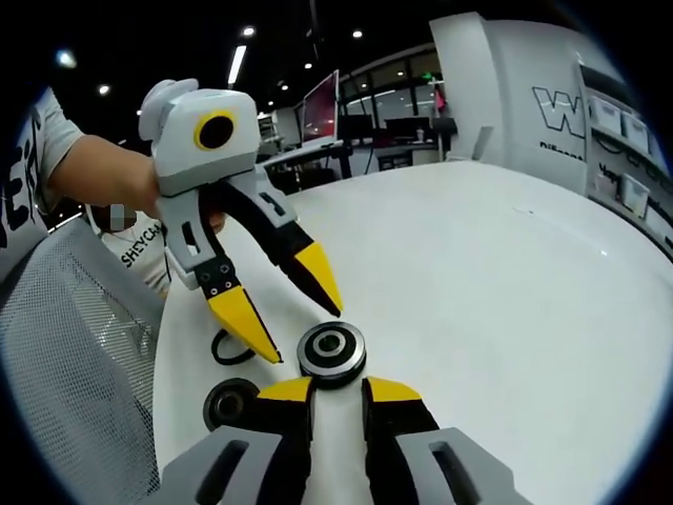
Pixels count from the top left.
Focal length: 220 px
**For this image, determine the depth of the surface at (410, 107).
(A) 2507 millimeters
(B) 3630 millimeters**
A

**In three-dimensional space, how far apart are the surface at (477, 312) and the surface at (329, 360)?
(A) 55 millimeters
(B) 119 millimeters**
B

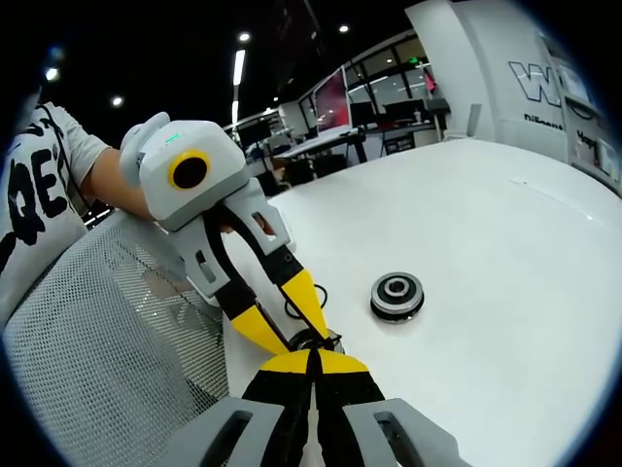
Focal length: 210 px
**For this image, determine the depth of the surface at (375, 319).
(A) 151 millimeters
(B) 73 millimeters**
A

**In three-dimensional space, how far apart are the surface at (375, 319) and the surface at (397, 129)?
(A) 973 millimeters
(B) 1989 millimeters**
B

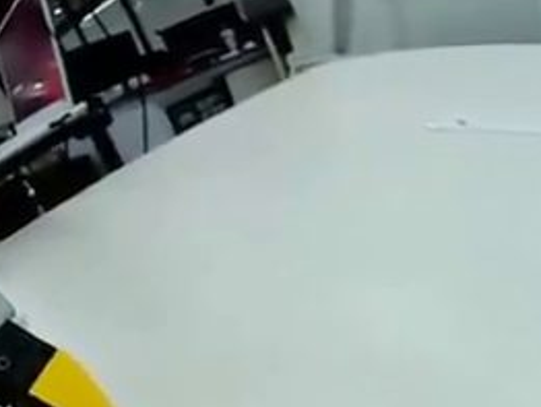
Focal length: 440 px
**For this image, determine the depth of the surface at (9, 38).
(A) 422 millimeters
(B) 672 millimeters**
B

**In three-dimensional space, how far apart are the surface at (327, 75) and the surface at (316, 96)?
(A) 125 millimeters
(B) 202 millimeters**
B

